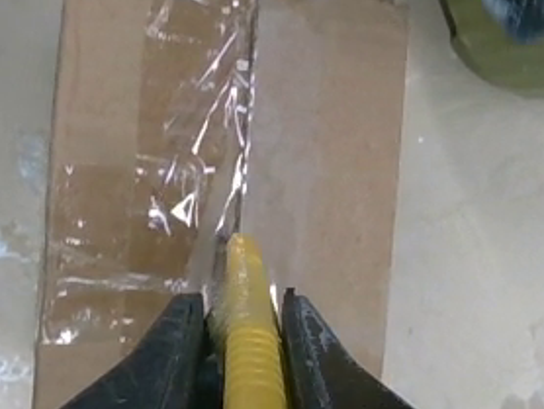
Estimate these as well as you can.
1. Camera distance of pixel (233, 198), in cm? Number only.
20.6
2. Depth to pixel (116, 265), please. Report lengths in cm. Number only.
19.8
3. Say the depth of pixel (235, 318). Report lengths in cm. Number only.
12.5
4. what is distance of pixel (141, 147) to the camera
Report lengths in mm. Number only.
203
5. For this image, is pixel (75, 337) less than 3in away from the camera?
no
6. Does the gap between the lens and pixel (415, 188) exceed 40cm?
yes
